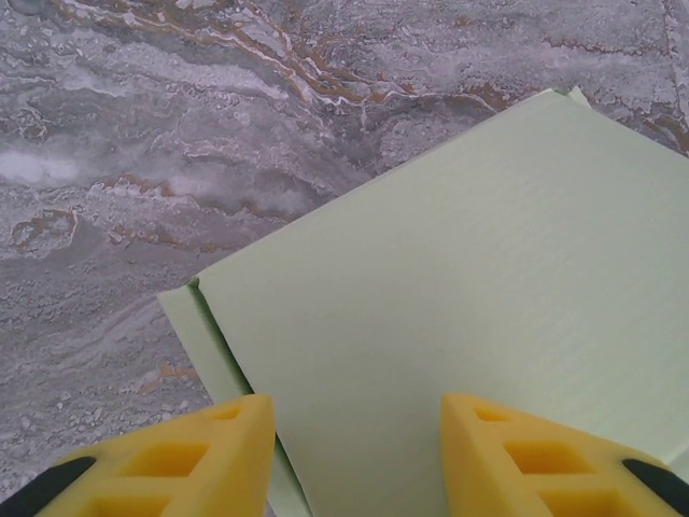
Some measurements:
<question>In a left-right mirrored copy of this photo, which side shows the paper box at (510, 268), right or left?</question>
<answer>left</answer>
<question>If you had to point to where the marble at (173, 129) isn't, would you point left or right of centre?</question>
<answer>right</answer>
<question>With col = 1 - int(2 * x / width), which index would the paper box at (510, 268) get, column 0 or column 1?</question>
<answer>column 0</answer>
